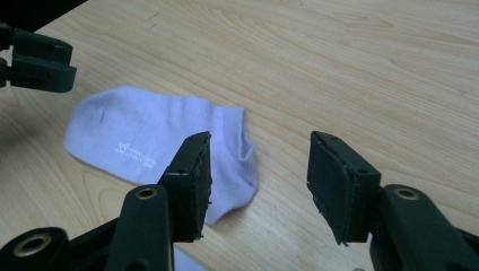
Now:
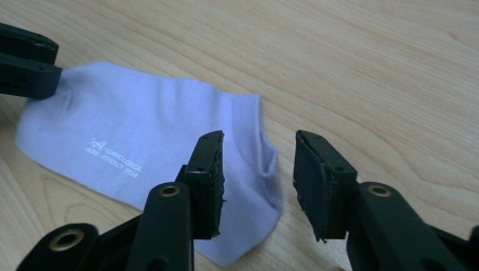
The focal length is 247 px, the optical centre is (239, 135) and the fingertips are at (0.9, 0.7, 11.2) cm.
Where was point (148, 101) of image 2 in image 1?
[161, 113]
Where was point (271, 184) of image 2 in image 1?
[247, 167]
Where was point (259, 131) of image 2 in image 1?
[241, 132]
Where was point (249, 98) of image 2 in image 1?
[235, 110]
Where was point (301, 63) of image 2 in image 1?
[276, 84]
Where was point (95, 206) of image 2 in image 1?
[121, 189]
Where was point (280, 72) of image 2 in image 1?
[261, 91]
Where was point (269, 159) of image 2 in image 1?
[247, 150]
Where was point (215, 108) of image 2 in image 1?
[210, 118]
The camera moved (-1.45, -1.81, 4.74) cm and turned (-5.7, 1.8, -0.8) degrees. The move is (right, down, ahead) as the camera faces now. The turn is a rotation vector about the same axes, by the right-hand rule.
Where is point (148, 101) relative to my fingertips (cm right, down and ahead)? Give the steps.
In image 1: (161, 113)
Lens distortion: small, but the point shifts too little to triangulate reliably
Depth ≈ 15.8 cm
Right of the camera = (x - centre x) * depth / focal length = (148 - 239) * 15.8 / 247 = -5.8 cm
Down from the camera = (y - centre y) * depth / focal length = (101 - 135) * 15.8 / 247 = -2.2 cm
From the fingertips = (right, down, depth) - fingertips = (-5.8, -2.2, 15.8) - (0.9, 0.7, 11.2) = (-6.7, -2.9, 4.6) cm
Between the fingers? no
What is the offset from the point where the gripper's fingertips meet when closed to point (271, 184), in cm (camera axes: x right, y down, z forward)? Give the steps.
In image 1: (247, 167)
Lens distortion: small
Corrected for the turn = (247, 167) rotated by (5.7, -1.8, 0.8) degrees = (239, 142)
Disparity in y = 142 - 184 = -42 px
Pixels from centre = 142 - 135 = 7 px
Depth = (focal length * move down - pixels from centre * move ahead) / disparity = (247 * (-1.81) - 7 * 4.74) / (-42) = (-447.07 - 33.18) / (-42) = -480.25 / (-42) = 11.4 cm
Right of the camera = (x - centre x) * depth / focal length = (271 - 239) * 11.4 / 247 = 1.5 cm
Down from the camera = (y - centre y) * depth / focal length = (184 - 135) * 11.4 / 247 = 2.3 cm
From the fingertips = (right, down, depth) - fingertips = (1.5, 2.3, 11.4) - (0.9, 0.7, 11.2) = (0.6, 1.6, 0.2) cm
Between the fingers? maybe
